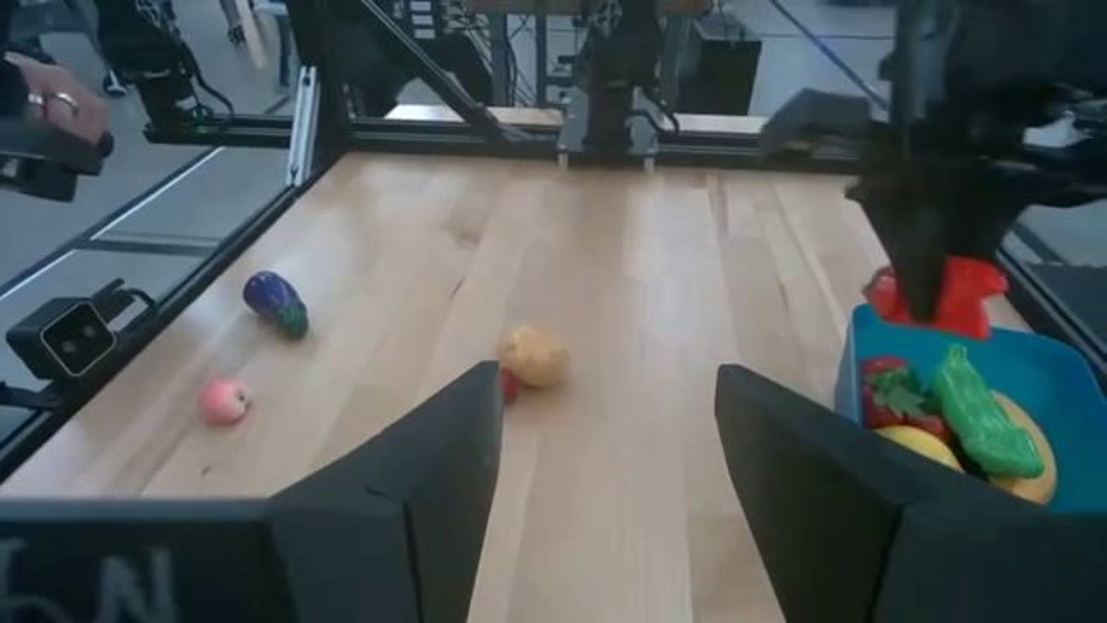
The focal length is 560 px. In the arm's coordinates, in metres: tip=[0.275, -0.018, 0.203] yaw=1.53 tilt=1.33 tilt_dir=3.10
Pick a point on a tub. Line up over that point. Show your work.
Tub: at (1038, 371)
Spot straight below the gripper: below the picture
Gap right in the picture ≈ 0.298 m
Gap up in the picture ≈ 0.185 m
Picture right, in the arm's axes = (cos(yaw), sin(yaw)) = (cos(1.53), sin(1.53)) = (0.041, 0.999)
Picture up, in the arm's axes = (-sin(yaw), cos(yaw)) = (-0.999, 0.041)
Move = gap right × picture right + gap up × picture up = 0.298 × (0.041, 0.999) + 0.185 × (-0.999, 0.041) = (-0.173, 0.305) m
Goal = tip + move = (0.275, -0.018) + (-0.173, 0.305) = (0.102, 0.287) m
Distance to move = √((-0.173)² + 0.305²) = 0.351 m
Lined up before moving (within 0.02 m)? 0.351 ≥ 0.02, so no
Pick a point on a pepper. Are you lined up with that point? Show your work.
Pepper: at (952, 295)
Spot straight below the gripper: below the picture
Gap right in the picture ≈ 0.185 m
Gap up in the picture ≈ 0.147 m
Picture right, in the arm's axes = (cos(yaw), sin(yaw)) = (cos(1.53), sin(1.53)) = (0.041, 0.999)
Picture up, in the arm's axes = (-sin(yaw), cos(yaw)) = (-0.999, 0.041)
Move = gap right × picture right + gap up × picture up = 0.185 × (0.041, 0.999) + 0.147 × (-0.999, 0.041) = (-0.139, 0.191) m
Goal = tip + move = (0.275, -0.018) + (-0.139, 0.191) = (0.136, 0.173) m
Distance to move = √((-0.139)² + 0.191²) = 0.236 m
Lined up (within 0.02 m)? 0.236 ≥ 0.02, so no
